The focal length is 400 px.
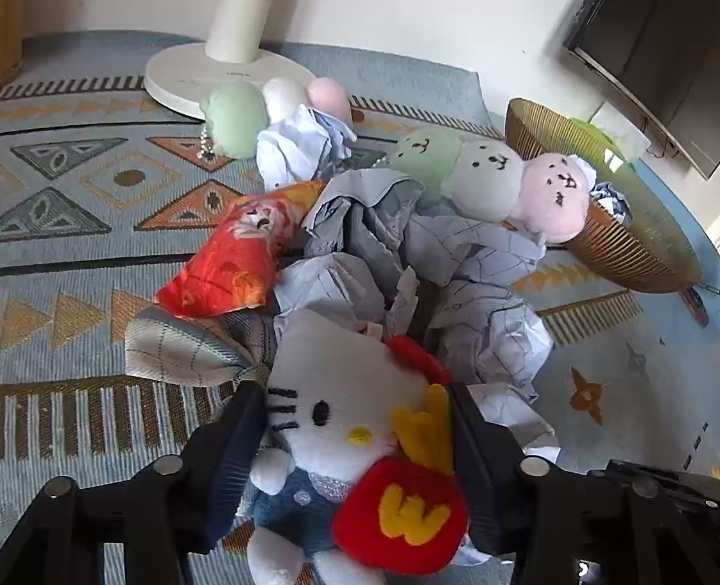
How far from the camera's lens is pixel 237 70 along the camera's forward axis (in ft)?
0.94

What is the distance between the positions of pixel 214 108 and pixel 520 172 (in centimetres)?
17.6

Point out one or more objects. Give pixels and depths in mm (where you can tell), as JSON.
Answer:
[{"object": "white cat plush", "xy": [335, 437], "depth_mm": 102}, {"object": "orange pouch", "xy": [232, 258], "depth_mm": 139}, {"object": "pastel dango plush", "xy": [495, 174], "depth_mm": 178}, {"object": "checked bow", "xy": [187, 347], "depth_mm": 118}, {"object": "monitor", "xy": [688, 8]}, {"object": "woven basket", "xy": [636, 251], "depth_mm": 241}]

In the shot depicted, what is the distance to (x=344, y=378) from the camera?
0.11 m

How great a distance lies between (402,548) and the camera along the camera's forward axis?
9.2 cm

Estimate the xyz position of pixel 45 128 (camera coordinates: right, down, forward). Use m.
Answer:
(-0.212, -0.111, 0.186)

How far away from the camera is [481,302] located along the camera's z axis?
0.509ft

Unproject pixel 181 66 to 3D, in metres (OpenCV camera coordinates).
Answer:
(-0.146, -0.186, 0.261)

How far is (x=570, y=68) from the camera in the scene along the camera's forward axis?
509mm

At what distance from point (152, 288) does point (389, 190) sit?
0.369 ft

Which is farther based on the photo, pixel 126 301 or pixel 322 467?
pixel 126 301

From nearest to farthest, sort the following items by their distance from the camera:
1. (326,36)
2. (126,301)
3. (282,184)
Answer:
1. (126,301)
2. (282,184)
3. (326,36)

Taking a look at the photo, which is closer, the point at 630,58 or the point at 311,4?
the point at 311,4

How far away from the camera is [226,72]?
0.28 metres

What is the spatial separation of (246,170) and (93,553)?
8.64 inches

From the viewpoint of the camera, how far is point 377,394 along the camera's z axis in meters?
0.11

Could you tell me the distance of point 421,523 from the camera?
9.4 cm

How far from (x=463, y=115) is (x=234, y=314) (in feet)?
1.40
